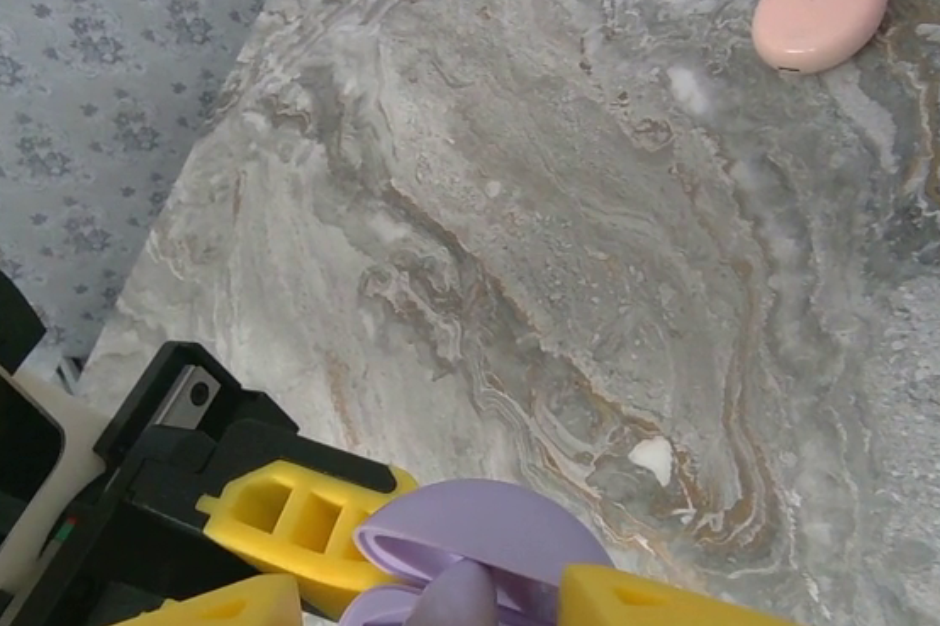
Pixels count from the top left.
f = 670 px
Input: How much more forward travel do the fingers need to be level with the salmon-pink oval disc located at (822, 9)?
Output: 0.234 meters
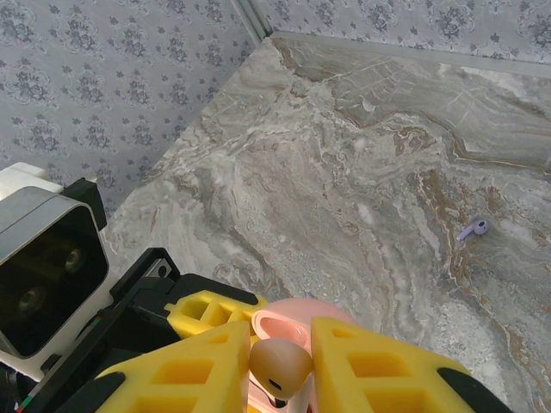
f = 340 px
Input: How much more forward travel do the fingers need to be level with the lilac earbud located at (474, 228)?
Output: 0.231 meters
